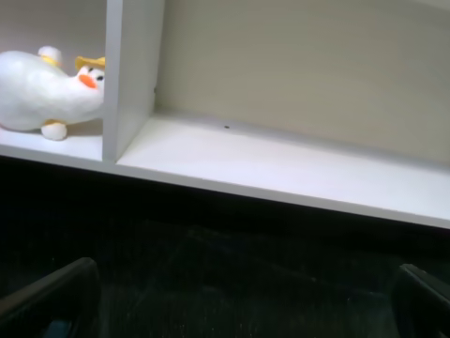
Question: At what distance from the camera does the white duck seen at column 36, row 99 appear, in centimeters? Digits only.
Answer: 28.2

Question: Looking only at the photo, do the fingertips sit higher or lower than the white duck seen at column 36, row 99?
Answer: lower

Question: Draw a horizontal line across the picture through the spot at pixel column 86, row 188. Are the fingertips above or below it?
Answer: below

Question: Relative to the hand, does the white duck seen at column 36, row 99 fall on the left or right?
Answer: left

